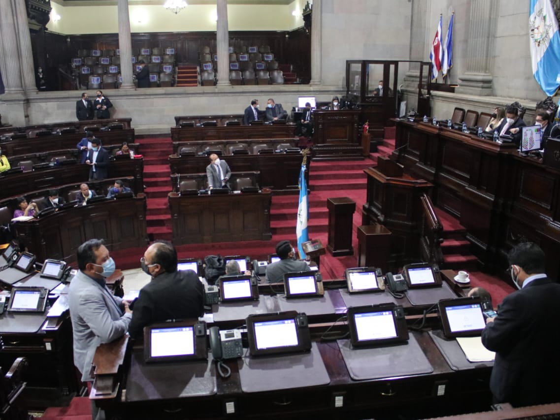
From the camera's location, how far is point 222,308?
3.93 meters

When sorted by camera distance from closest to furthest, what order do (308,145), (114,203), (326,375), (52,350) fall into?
(326,375)
(52,350)
(114,203)
(308,145)

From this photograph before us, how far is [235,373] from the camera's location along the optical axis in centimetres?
289

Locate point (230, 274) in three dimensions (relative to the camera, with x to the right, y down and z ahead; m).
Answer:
(-0.46, 0.60, 4.59)

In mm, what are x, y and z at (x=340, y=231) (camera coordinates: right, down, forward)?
(932, 329, 7649)

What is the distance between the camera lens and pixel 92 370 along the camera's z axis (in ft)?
9.58

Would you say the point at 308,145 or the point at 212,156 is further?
the point at 308,145

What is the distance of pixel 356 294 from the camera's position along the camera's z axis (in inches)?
165

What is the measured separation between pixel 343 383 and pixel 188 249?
19.3 ft

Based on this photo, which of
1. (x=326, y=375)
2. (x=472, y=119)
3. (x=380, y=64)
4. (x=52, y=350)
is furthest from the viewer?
(x=380, y=64)

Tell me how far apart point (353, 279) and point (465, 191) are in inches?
147

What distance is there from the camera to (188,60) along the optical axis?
705 inches

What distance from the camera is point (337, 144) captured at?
39.3ft

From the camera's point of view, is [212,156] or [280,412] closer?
[280,412]

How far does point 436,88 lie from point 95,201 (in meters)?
8.62

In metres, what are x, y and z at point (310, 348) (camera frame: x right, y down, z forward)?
(0.19, 0.87, 3.08)

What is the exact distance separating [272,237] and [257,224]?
346mm

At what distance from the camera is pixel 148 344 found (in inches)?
116

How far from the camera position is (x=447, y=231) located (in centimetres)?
720

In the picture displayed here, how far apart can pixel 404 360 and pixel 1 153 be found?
28.0 ft

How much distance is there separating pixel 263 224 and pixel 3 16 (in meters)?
9.34

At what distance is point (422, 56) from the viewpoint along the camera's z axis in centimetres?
1377
